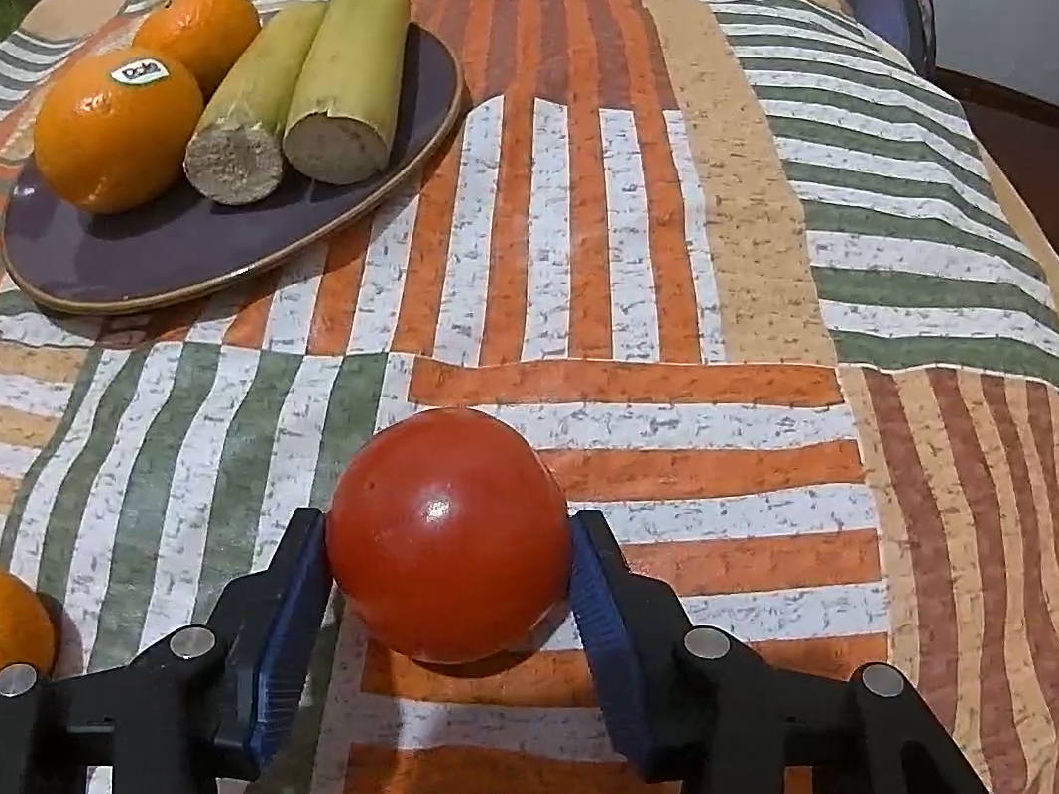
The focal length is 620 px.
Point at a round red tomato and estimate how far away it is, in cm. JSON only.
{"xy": [447, 515], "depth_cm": 9.7}
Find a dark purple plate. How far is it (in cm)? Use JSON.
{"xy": [166, 251], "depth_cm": 19.5}
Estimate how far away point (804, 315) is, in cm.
15.3
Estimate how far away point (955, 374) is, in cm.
13.5
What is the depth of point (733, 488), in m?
0.129
